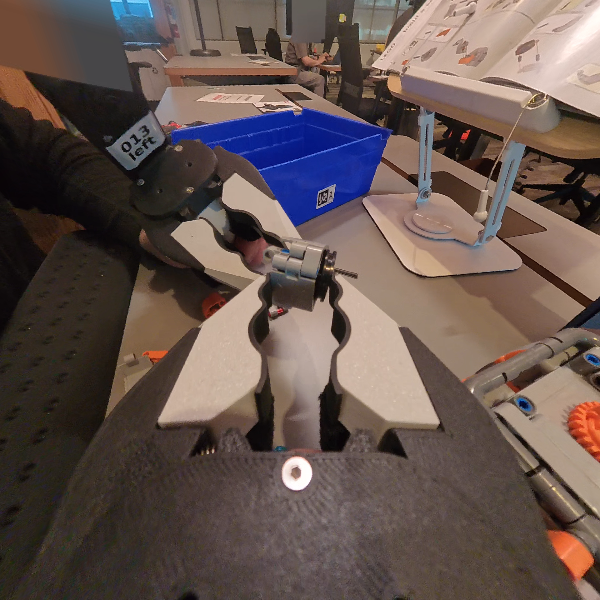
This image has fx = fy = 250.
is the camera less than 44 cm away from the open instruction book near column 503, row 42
yes
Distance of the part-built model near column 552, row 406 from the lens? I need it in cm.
Approximately 10 cm.
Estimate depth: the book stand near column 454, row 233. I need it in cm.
Roughly 38 cm.
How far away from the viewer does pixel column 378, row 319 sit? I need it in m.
It's 0.10 m away.
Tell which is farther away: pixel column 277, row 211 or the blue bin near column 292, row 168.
It would be the blue bin near column 292, row 168.
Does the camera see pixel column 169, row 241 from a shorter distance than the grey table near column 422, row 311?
yes
